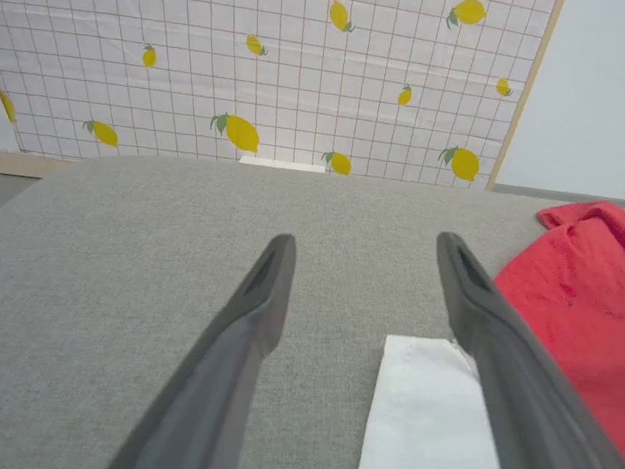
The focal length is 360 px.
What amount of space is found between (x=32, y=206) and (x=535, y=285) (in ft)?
1.421

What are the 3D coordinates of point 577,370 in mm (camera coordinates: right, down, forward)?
(161, 84, 203)

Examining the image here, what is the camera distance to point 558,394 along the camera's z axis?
58 millimetres

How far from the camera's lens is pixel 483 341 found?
75mm

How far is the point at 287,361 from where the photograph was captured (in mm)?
214

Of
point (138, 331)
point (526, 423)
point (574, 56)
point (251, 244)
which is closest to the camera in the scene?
point (526, 423)

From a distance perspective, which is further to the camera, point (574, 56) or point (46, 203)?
point (574, 56)

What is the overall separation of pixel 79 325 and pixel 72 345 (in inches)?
0.58

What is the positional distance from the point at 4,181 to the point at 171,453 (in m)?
1.287

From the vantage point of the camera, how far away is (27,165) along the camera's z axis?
1.022 m

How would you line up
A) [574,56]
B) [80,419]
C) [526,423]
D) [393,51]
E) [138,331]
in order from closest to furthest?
[526,423] → [80,419] → [138,331] → [393,51] → [574,56]

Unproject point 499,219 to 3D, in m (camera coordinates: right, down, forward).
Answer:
(0.204, -0.017, 0.371)

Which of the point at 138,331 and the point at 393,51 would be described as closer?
the point at 138,331

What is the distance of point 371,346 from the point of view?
0.737ft

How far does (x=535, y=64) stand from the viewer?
77.3 cm

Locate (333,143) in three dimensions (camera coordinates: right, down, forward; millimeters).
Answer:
(55, -237, 921)

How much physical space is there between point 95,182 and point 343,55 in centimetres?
61.8

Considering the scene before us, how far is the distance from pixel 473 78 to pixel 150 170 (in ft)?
2.450

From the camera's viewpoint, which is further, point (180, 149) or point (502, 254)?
point (180, 149)

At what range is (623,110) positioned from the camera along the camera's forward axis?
98.4 centimetres

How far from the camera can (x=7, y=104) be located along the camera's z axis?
3.014 feet

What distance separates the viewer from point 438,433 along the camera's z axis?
0.596 feet

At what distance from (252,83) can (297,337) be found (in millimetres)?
762
